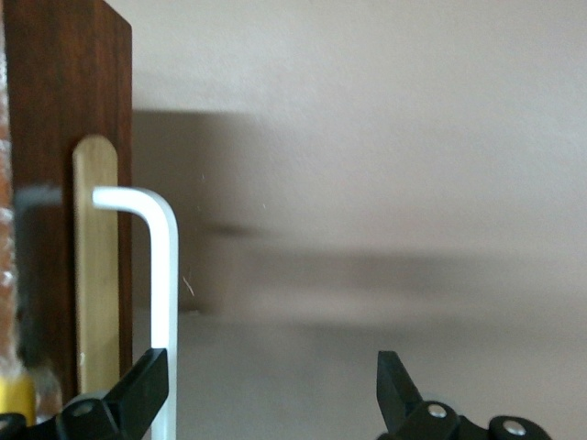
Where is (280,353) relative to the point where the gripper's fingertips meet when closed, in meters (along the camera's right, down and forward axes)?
(-0.004, 0.051, 0.147)

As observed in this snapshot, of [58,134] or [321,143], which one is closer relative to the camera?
[58,134]

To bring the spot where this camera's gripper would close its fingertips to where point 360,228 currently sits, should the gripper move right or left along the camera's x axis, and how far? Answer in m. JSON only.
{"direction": "right", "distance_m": 0.063}

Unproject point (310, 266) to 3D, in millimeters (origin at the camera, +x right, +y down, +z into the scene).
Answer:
(12, 36, 299)

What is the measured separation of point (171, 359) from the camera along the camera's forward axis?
0.15 metres

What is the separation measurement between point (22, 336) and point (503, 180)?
1.026 ft

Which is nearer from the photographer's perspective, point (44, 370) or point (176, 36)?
point (44, 370)

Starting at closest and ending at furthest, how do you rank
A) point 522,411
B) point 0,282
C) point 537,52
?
point 0,282
point 537,52
point 522,411

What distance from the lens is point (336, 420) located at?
0.32 meters

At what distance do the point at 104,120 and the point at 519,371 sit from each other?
1.164 feet

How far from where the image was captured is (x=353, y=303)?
0.987 ft

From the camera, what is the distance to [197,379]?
0.32m

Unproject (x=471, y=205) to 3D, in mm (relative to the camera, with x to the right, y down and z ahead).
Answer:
(141, -15, 285)

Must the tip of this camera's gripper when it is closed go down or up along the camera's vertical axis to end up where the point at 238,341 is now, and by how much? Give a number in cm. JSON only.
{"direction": "down", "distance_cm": 4.1}

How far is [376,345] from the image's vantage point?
0.998 ft

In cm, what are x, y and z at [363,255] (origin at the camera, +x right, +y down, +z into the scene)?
(5.6, 2.6, 29.5)

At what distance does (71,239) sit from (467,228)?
0.27m

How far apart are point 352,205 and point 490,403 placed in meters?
0.21

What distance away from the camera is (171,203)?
0.30 metres

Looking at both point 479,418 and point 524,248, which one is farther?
point 479,418

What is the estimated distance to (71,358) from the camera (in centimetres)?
14.1

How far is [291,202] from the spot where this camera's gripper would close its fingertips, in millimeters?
152

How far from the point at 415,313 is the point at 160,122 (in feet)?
0.87

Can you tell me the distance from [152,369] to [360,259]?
7.71 inches

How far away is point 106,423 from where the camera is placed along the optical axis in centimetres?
9.9

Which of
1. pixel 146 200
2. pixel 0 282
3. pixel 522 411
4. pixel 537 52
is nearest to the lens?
pixel 0 282

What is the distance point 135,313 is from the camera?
31.4cm
